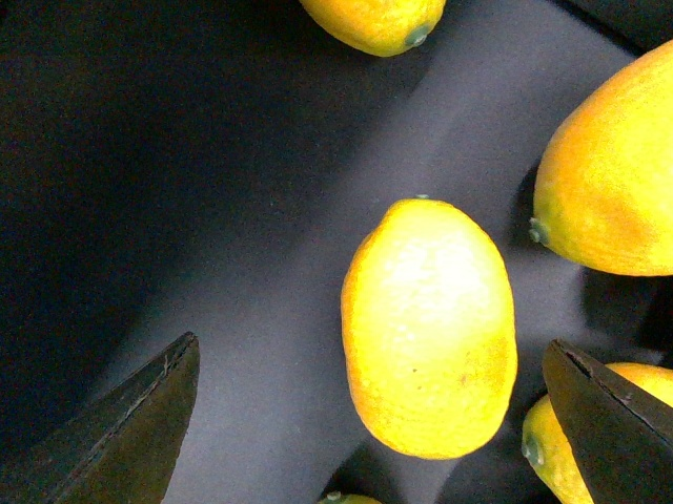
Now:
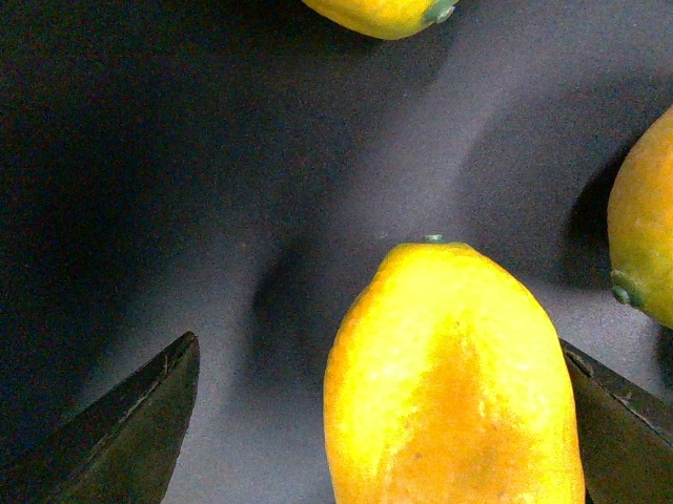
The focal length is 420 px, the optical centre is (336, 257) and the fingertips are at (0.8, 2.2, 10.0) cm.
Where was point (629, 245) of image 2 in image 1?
[541, 199]
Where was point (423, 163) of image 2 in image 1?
[408, 150]
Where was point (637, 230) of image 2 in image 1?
[545, 188]
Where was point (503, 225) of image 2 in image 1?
[467, 197]
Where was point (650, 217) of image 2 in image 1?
[551, 179]
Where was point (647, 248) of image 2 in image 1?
[549, 200]
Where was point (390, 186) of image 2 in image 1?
[384, 167]
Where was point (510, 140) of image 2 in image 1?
[471, 135]
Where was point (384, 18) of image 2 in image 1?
[376, 42]
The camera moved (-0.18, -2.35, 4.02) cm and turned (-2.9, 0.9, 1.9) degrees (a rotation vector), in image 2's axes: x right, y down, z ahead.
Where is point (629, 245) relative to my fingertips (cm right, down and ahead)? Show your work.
Same point in image 1: (541, 199)
Lens distortion: small
Corrected for the turn = (541, 199) rotated by (2.9, -0.9, -1.9) degrees = (532, 171)
Parallax in x = 532 - 629 = -97 px
Pixels from centre = 532 - 336 = 196 px
Depth = (focal length × move right - pixels from centre × move ahead) / parallax = (420 × (-0.18) - 196 × 4.02) / (-97) = (-75.6 - 787.92) / (-97) = -863.52 / (-97) = 8.9 cm
Right of the camera = (x - centre x) × depth / focal length = (629 - 336) × 8.9 / 420 = 6.2 cm
Down from the camera = (y - centre y) × depth / focal length = (245 - 257) × 8.9 / 420 = -0.3 cm
From the fingertips = (right, down, depth) - fingertips = (6.2, -0.3, 8.9) - (0.8, 2.2, 10.0) = (5.4, -2.5, -1.1) cm
Between the fingers? no
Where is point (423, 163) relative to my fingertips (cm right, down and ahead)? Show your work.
Same point in image 1: (408, 150)
Lens distortion: small
Corrected for the turn = (408, 150) rotated by (2.9, -0.9, -1.9) degrees = (398, 125)
Parallax in y = 125 - 163 = -38 px
Pixels from centre = 125 - 257 = -132 px
Depth = (focal length × move down - pixels from centre × move ahead) / parallax = (420 × (-2.35) - (-132) × 4.02) / (-38) = (-987 - (-530.64)) / (-38) = -456.36 / (-38) = 12.0 cm
Right of the camera = (x - centre x) × depth / focal length = (423 - 336) × 12.0 / 420 = 2.5 cm
Down from the camera = (y - centre y) × depth / focal length = (163 - 257) × 12.0 / 420 = -2.7 cm
From the fingertips = (right, down, depth) - fingertips = (2.5, -2.7, 12.0) - (0.8, 2.2, 10.0) = (1.7, -4.9, 2.0) cm
Between the fingers? no
